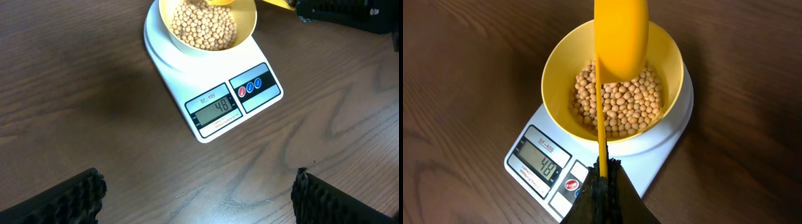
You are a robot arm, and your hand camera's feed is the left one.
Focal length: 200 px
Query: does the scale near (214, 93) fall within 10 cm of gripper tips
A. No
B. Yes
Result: A
